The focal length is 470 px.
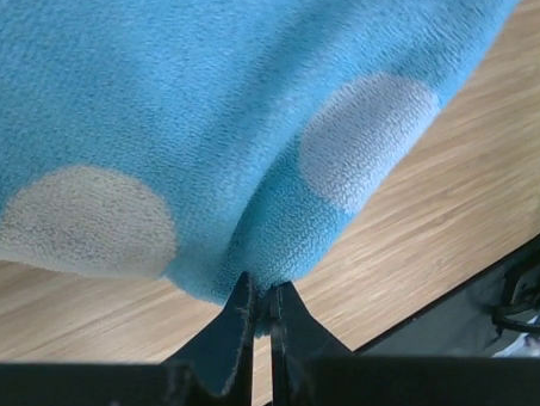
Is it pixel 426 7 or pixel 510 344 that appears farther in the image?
pixel 510 344

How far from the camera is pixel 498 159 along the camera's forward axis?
258 mm

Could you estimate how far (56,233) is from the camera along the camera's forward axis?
0.415 ft

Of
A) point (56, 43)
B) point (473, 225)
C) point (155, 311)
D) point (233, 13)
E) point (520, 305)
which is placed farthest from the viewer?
point (520, 305)

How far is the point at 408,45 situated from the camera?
5.63 inches

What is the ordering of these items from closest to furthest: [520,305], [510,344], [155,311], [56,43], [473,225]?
[56,43] → [155,311] → [473,225] → [520,305] → [510,344]

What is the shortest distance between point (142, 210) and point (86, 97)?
34 mm

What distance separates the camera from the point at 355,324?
25.0 cm

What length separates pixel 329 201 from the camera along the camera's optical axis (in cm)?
13.8

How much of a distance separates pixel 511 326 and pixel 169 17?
1.115ft

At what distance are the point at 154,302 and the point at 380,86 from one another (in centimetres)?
10.7

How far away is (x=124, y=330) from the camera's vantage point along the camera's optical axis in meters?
0.166

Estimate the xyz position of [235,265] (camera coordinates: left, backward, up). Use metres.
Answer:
(0.011, -0.144, -0.019)

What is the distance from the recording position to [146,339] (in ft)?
0.569

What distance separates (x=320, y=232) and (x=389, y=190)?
8.9 centimetres

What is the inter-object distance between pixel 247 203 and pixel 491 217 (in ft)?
0.654

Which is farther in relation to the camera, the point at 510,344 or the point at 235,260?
the point at 510,344

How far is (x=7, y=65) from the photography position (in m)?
0.110

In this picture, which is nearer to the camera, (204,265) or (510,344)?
(204,265)

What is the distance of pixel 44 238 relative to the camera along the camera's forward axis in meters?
0.125

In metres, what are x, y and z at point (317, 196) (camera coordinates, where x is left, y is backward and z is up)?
(-0.014, -0.139, 0.002)

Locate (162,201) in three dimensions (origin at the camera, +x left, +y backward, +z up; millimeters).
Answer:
(32, -139, 0)

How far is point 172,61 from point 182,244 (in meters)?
0.053
